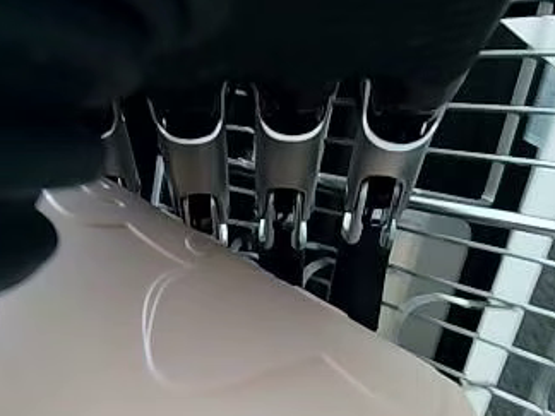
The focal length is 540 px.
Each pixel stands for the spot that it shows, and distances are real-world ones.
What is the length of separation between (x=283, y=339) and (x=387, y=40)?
51mm

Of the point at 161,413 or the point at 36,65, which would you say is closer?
the point at 36,65

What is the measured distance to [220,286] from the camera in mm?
98

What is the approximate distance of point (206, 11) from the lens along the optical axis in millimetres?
68

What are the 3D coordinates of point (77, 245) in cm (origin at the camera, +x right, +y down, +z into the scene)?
(-3.3, 0.6, 8.7)

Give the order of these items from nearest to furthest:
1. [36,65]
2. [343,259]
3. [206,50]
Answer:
[36,65] → [206,50] → [343,259]

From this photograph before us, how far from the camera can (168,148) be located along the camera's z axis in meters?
0.128

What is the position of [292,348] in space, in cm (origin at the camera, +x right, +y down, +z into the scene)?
(0.3, 2.6, 9.7)

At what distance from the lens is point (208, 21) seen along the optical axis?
0.071m

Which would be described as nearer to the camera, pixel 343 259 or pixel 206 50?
pixel 206 50

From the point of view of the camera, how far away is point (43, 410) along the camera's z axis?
7.6cm

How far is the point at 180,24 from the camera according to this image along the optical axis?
0.218 feet

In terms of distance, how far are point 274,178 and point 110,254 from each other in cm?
5.7

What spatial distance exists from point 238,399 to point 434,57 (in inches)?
2.43

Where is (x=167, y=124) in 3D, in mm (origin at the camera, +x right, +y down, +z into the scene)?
(-24, -18, 120)

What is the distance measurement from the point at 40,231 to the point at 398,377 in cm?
7.3

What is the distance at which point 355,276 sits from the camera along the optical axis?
0.490ft

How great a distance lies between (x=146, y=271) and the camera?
3.62 inches

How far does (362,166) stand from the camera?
12.8cm

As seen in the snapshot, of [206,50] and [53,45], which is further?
[206,50]

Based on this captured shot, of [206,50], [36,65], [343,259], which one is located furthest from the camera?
[343,259]

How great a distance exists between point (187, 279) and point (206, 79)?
0.110ft
